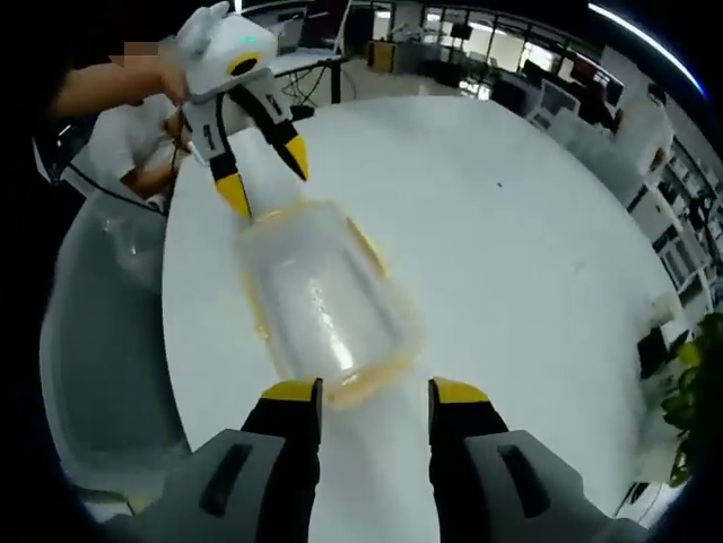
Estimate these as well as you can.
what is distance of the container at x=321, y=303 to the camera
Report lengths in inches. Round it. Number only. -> 10
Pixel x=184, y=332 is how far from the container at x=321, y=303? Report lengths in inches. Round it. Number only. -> 7
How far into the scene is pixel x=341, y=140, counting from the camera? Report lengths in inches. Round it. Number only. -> 17
